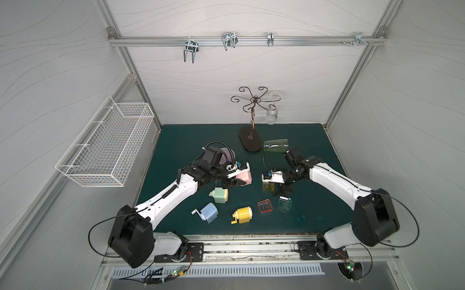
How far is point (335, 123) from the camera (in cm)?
121.9
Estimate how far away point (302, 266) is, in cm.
72.2
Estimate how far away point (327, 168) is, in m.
0.589
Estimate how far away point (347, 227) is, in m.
0.526
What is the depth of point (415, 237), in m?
0.422
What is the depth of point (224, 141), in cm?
65.3
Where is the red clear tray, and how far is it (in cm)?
(265, 206), 87.9 cm
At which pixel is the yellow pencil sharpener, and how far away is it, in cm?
(242, 215), 77.4 cm
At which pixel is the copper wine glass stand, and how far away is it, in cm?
(250, 136), 114.2 cm
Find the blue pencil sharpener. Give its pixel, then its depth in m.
(210, 212), 0.784 m
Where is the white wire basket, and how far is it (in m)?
(106, 151), 0.699 m
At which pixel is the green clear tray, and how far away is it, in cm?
(284, 202), 91.7 cm
